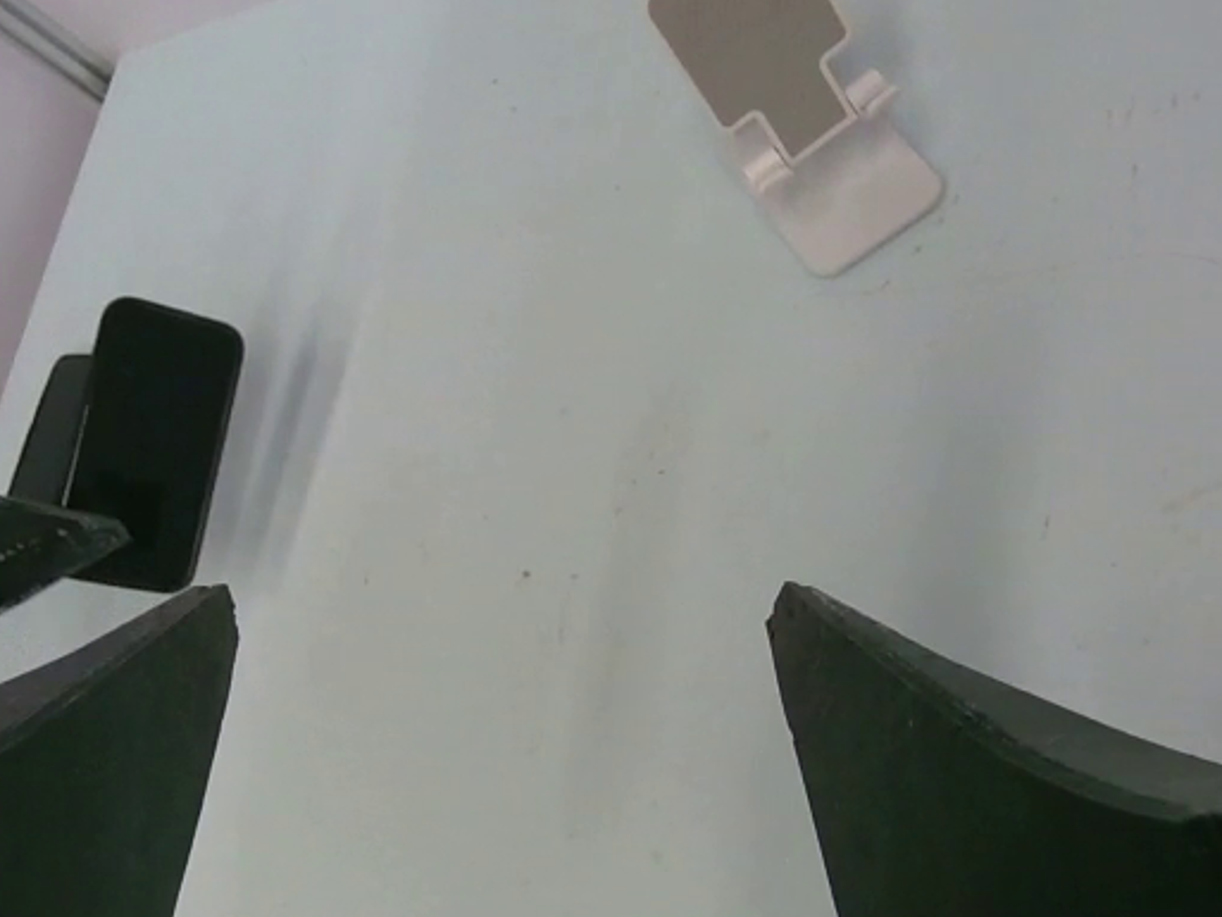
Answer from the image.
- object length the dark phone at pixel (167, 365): 15.5 cm
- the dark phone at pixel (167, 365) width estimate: 7.1 cm
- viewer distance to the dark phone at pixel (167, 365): 51.0 cm
